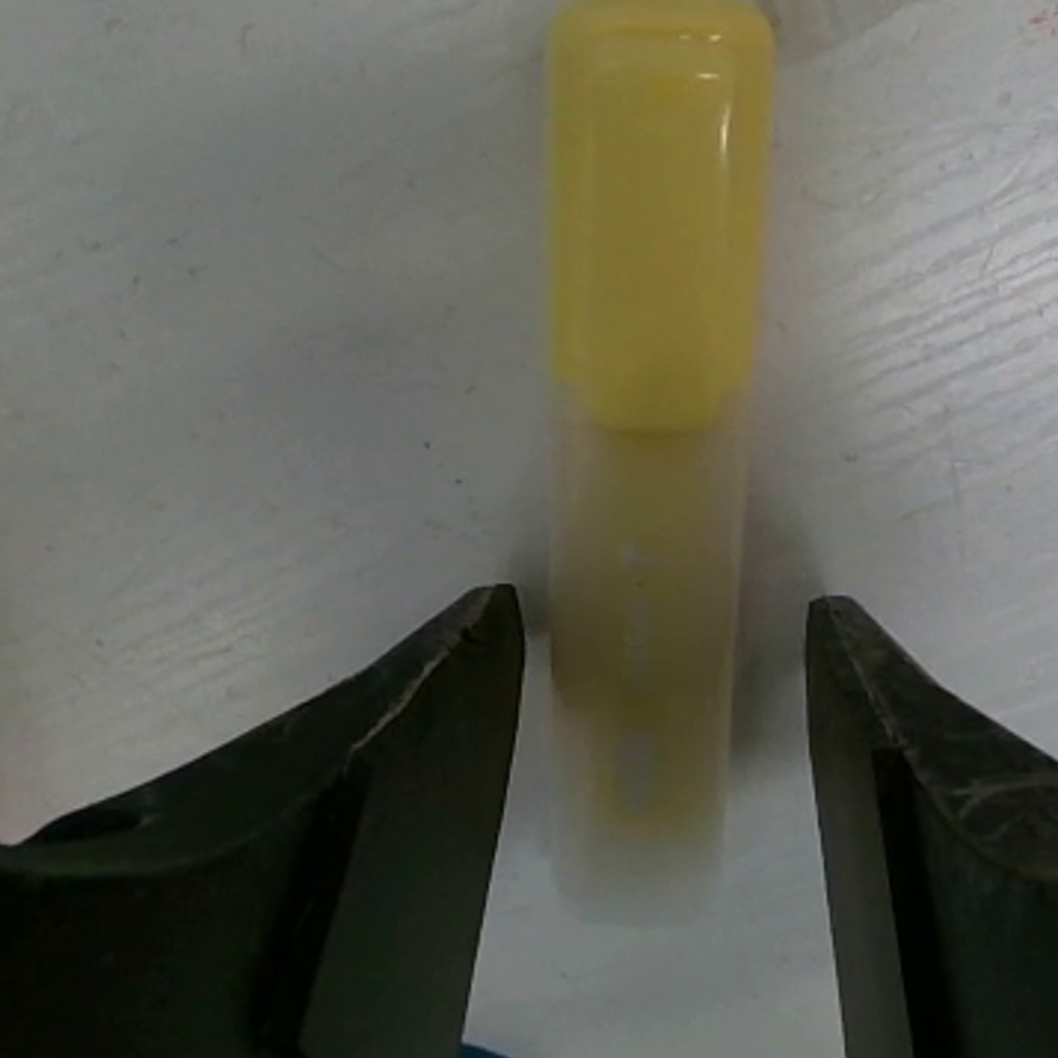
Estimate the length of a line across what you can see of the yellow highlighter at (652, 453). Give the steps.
Real size ≈ 2.1 cm
Edges: (561, 453), (745, 453)
Apparent size = 745 − 561 = 184 px
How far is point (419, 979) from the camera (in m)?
0.106
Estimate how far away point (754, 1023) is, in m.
0.182
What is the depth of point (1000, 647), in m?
0.158
